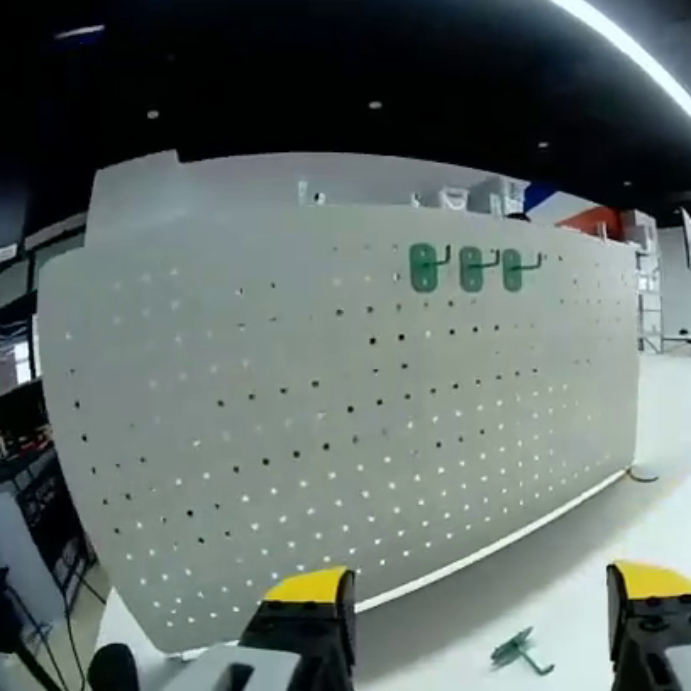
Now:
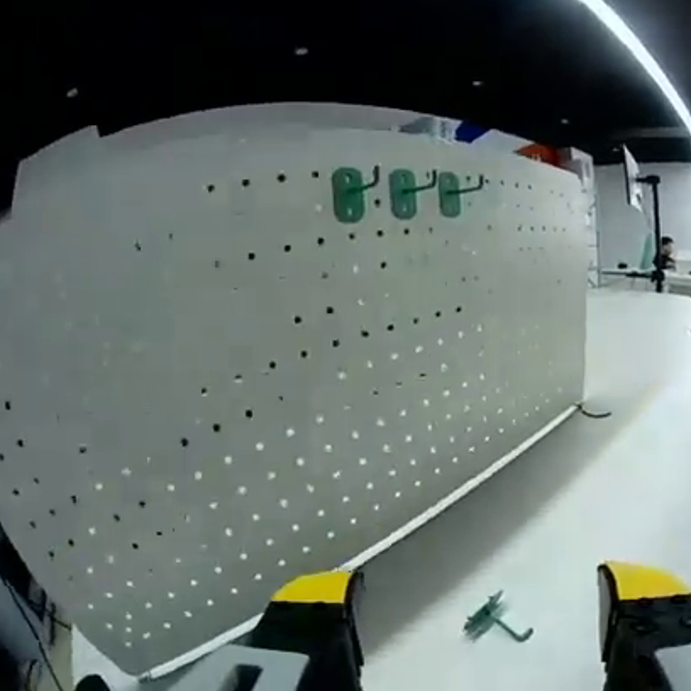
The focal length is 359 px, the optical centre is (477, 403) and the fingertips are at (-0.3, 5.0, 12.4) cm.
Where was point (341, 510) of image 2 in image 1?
[396, 542]
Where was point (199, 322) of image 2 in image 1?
[288, 363]
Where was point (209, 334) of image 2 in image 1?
[296, 374]
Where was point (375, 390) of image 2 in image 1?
[438, 441]
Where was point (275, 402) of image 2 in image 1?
[350, 440]
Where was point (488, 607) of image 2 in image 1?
[516, 640]
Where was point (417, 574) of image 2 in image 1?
[456, 609]
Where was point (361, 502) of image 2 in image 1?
[415, 537]
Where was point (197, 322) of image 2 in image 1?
[286, 362]
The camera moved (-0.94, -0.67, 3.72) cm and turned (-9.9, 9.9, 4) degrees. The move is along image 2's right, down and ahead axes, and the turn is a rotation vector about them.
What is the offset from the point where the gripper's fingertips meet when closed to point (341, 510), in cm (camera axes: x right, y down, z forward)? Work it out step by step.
Match in image 1: (396, 542)
Lens distortion: too large to triangulate
Depth by eye ≈ 28.2 cm
Right of the camera ≈ -11.7 cm
Down from the camera ≈ 9.2 cm
Offset = (right, down, depth) - fingertips = (-11.7, 9.2, 28.2) - (-0.3, 5.0, 12.4) = (-11.4, 4.2, 15.8) cm
Is that point where the fingertips would close? no
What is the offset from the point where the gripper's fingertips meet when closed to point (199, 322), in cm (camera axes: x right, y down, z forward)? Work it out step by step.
Match in image 1: (288, 363)
Lens distortion: too large to triangulate
Depth by eye ≈ 16.8 cm
Right of the camera ≈ -17.2 cm
Down from the camera ≈ -5.0 cm
Offset = (right, down, depth) - fingertips = (-17.2, -5.0, 16.8) - (-0.3, 5.0, 12.4) = (-16.9, -10.0, 4.4) cm
Is that point where the fingertips would close? no
